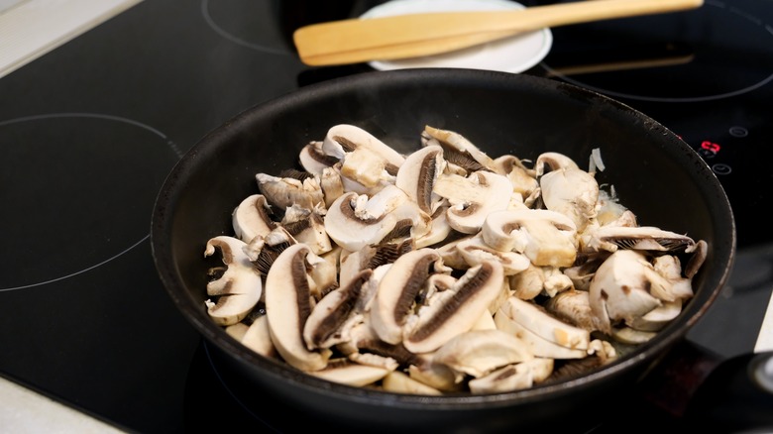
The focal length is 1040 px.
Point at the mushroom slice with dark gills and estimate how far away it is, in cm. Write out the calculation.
Position in the image: (291, 308)
Edges: (285, 249), (299, 369)
Apparent span = √((299 - 285)² + (369 - 249)²) = 121 px
True span ≈ 5.2 cm
Depth = focal length · true span / apparent span = 1040 · 5.2 / 121 = 44.7 cm
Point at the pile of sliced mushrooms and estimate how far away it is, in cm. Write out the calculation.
Position in the image: (442, 267)
Edges: (208, 255), (692, 274)
Apparent span = √((692 - 208)² + (274 - 255)²) = 484 px
True span ≈ 22.0 cm
Depth = focal length · true span / apparent span = 1040 · 22.0 / 484 = 47.3 cm
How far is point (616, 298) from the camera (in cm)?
44.7
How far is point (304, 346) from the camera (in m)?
0.434
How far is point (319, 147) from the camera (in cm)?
56.2
